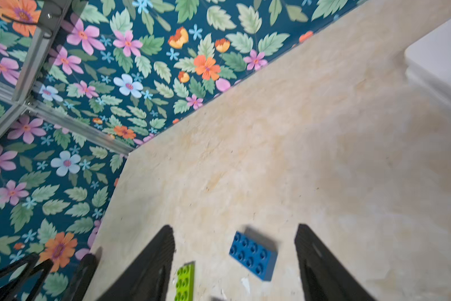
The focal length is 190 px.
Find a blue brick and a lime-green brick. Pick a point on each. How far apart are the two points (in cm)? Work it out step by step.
Blue brick: pixel (257, 259), depth ≈ 24.9 cm
Lime-green brick: pixel (185, 273), depth ≈ 32.3 cm
Offset across the image ≈ 13.2 cm
Depth offset = 32.3 - 24.9 = 7.4 cm
Straight-line distance = √(offset across the image² + depth offset²) = √(13.2² + 7.4²) = 15.1 cm
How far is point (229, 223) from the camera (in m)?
0.33
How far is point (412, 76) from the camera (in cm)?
24.8
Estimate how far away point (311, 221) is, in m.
0.25
